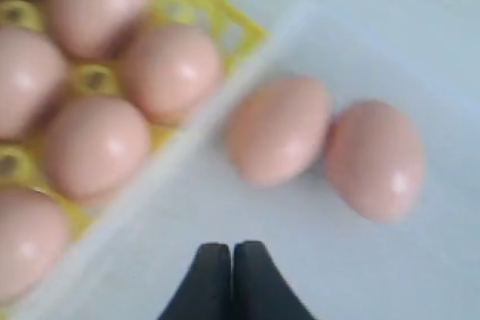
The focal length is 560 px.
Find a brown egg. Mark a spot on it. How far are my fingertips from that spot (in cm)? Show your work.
Where the fingertips would meet: pixel (230, 286), depth ≈ 12.0 cm
Brown egg: pixel (375, 156), depth ≈ 24.2 cm
Ahead = object depth − fingertip depth = 24.2 − 12.0 = 12.2 cm
Right of the fingertips ≈ 6.4 cm
Down from the fingertips ≈ -2.2 cm
Distance = √(ahead² + right² + down²) = √(12.2² + 6.4² + (-2.2)²) = 14.0 cm
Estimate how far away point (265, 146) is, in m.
0.24
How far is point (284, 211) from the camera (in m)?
0.28
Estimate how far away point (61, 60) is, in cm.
22.7
